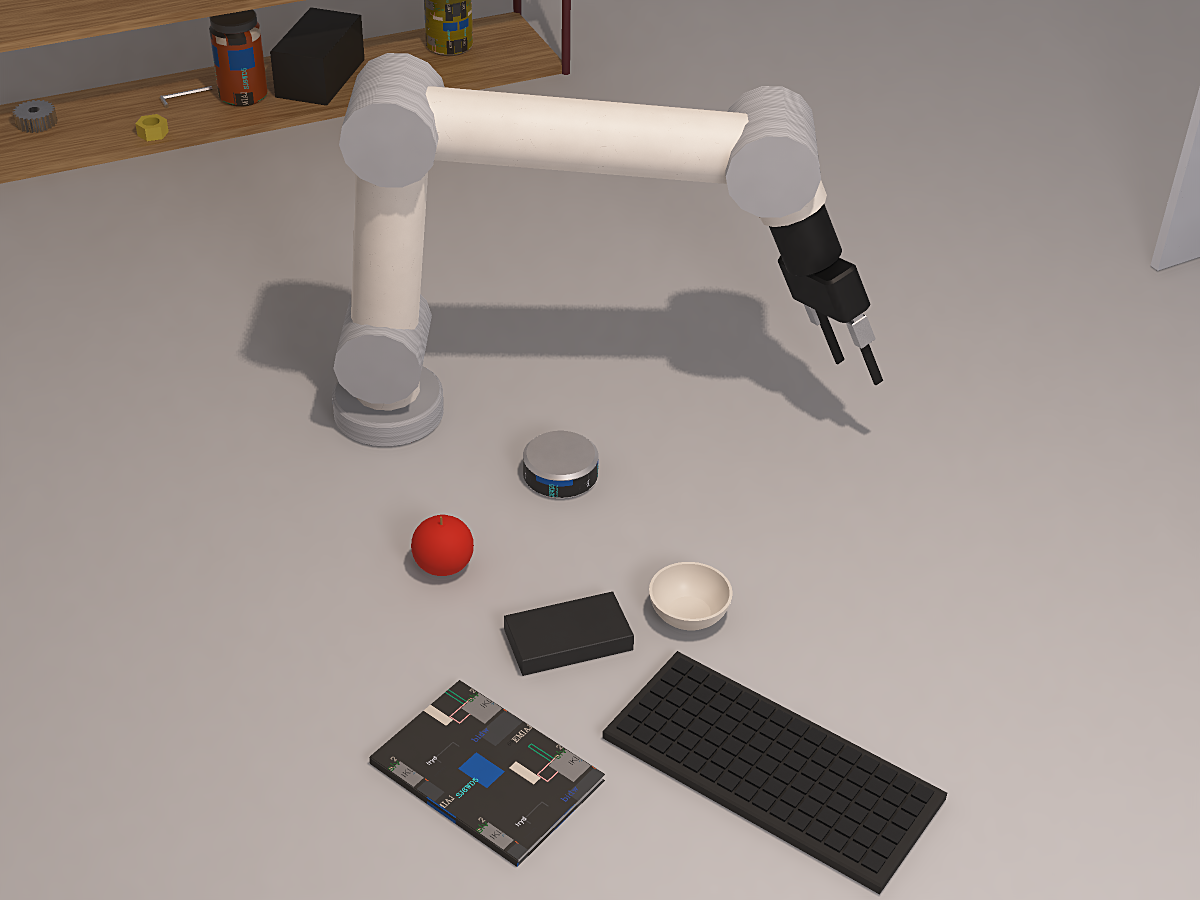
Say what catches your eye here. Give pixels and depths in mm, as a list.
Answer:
- bowl (690, 595): 1781 mm
- keyboard (777, 770): 1590 mm

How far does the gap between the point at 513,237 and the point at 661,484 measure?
534 millimetres

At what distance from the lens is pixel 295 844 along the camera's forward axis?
1.536 meters

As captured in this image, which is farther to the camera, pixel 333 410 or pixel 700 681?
pixel 333 410

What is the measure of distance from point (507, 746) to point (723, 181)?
2.061 feet

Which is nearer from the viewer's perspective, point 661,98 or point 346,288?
point 346,288

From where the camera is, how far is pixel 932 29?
2.798 m

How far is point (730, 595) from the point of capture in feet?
5.708

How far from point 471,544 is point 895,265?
2.609 feet

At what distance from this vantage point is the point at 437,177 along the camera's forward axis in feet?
7.919

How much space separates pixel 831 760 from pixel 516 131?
69.9 centimetres

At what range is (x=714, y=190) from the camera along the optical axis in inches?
94.58

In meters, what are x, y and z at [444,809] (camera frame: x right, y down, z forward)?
(-0.142, 0.329, 1.558)

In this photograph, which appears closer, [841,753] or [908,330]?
[841,753]

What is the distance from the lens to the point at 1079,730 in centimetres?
165.7

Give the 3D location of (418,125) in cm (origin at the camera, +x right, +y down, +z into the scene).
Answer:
(-18.1, -32.4, 169.7)

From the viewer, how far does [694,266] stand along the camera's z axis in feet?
7.401

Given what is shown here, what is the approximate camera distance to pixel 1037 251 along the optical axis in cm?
230.0
